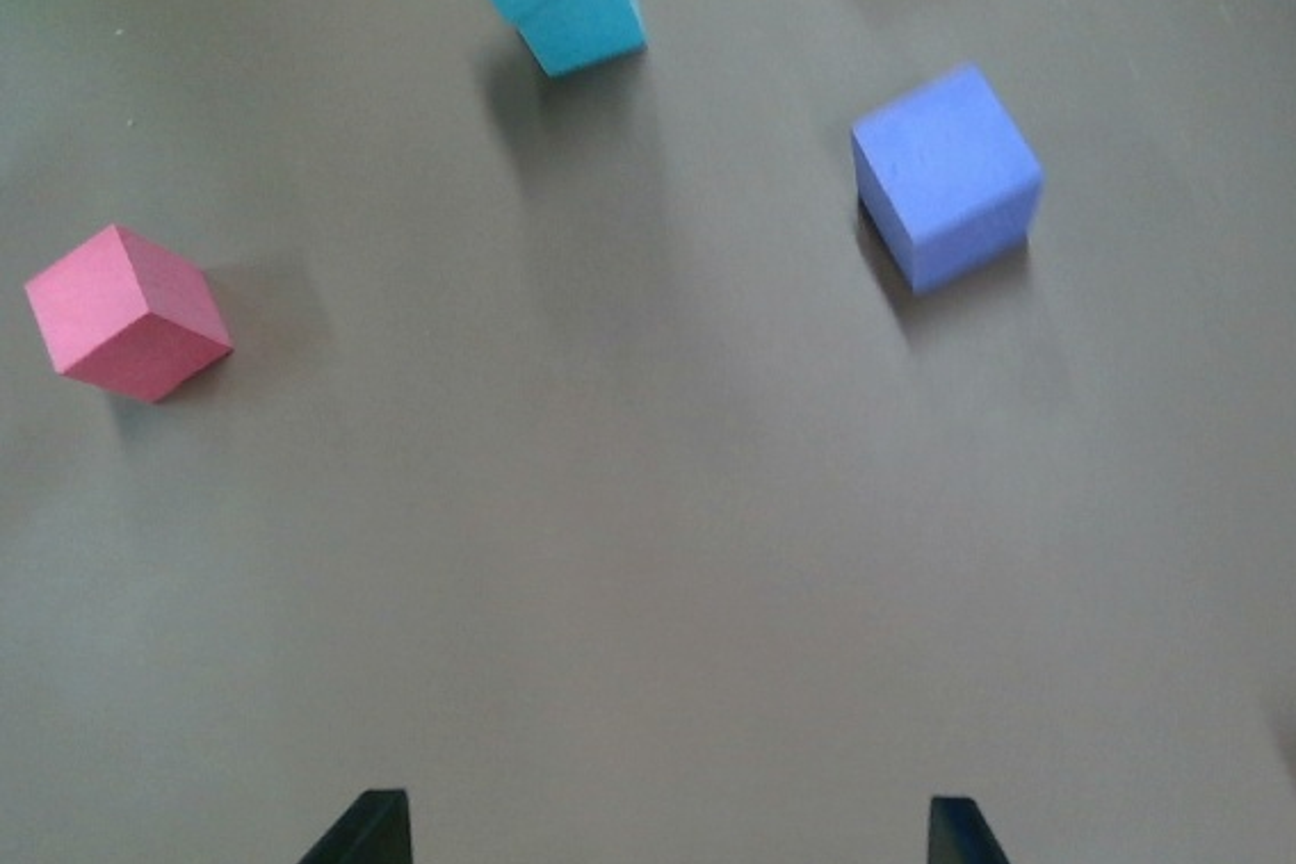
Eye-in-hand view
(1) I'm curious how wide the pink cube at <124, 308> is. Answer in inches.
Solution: 3.6
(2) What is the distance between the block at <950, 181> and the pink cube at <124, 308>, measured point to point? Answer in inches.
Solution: 16.3
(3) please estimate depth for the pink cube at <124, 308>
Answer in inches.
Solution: 17.7
